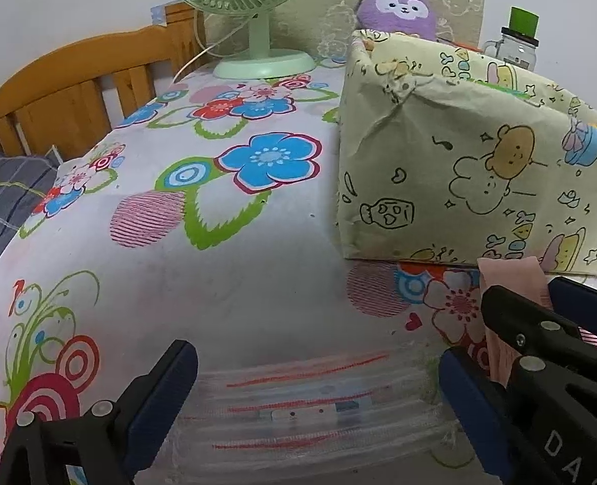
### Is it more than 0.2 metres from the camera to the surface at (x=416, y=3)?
yes

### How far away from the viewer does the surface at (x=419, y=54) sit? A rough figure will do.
approx. 0.20 metres

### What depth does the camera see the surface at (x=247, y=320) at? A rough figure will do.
approx. 0.14 metres

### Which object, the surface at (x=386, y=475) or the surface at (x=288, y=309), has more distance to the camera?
the surface at (x=288, y=309)

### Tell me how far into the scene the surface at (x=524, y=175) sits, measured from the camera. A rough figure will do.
approx. 0.10 metres

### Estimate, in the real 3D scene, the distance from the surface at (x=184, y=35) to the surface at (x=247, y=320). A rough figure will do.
approx. 0.60 metres

